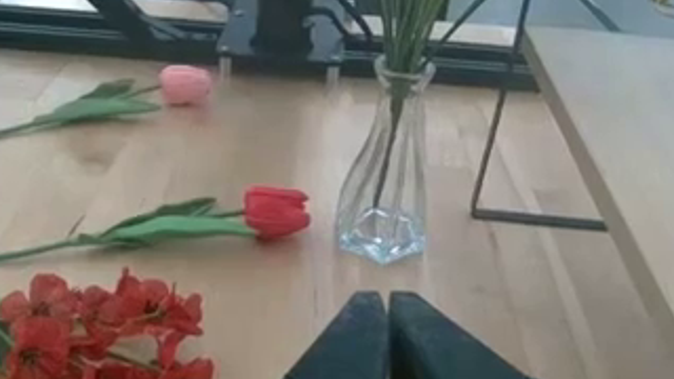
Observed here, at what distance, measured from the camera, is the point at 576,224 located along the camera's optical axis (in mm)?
514

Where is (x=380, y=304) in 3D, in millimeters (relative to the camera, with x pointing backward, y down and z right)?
(-101, 17, 6)

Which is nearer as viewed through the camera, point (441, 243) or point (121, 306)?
point (121, 306)

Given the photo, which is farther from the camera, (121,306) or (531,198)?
(531,198)

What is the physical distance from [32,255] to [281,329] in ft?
0.552

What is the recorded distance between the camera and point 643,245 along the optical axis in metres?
0.241

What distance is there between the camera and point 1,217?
456 mm

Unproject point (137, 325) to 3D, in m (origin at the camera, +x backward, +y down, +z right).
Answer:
(-0.346, 0.070, -0.102)

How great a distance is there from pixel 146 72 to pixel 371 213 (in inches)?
12.71

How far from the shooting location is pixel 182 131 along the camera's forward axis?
22.72 inches

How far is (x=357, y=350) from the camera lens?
0.082 m

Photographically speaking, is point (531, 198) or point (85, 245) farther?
point (531, 198)

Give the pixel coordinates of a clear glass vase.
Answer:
(384,182)

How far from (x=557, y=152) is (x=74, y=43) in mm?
477

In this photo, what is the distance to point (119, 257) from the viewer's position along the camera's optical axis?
43.2 cm

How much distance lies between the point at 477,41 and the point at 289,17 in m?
0.224

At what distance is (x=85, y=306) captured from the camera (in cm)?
33.4

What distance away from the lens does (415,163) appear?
0.444 meters
